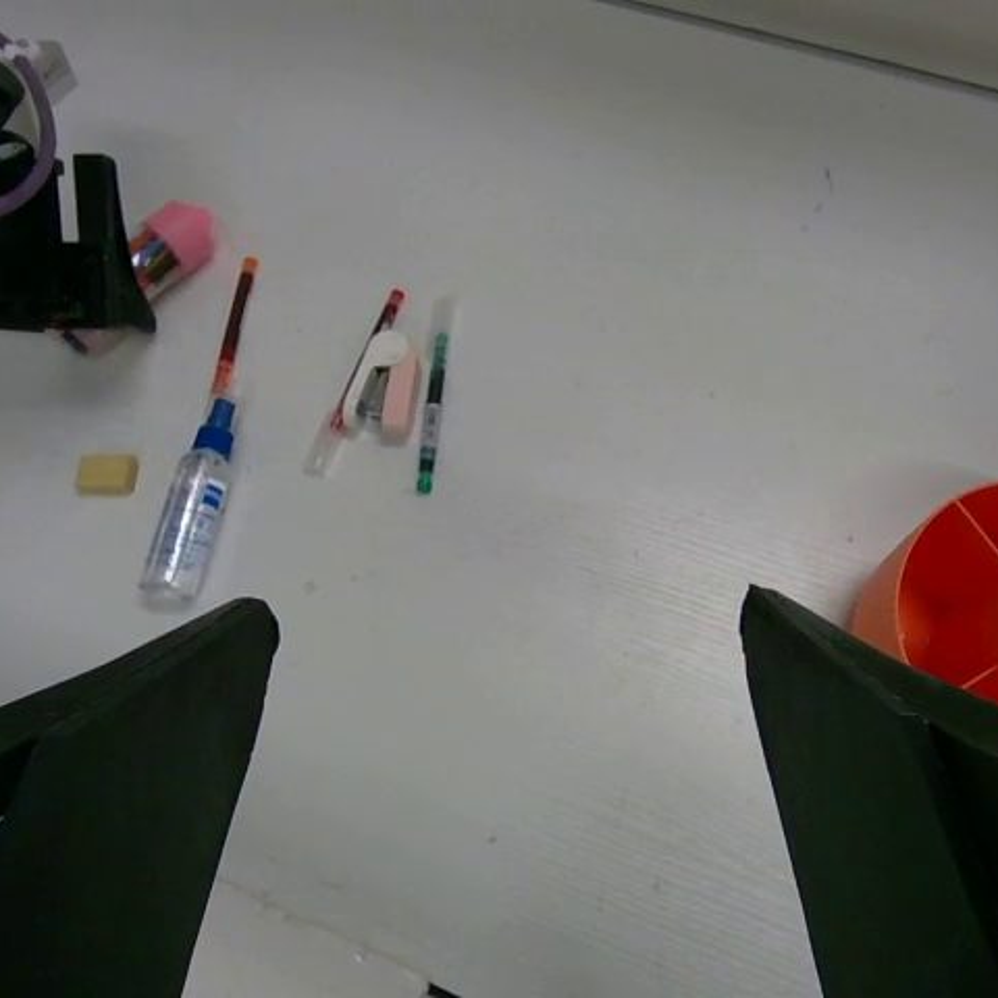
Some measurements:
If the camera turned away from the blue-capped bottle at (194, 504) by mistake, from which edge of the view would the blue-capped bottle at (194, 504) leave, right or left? Left.
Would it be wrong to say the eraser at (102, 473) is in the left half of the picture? No.
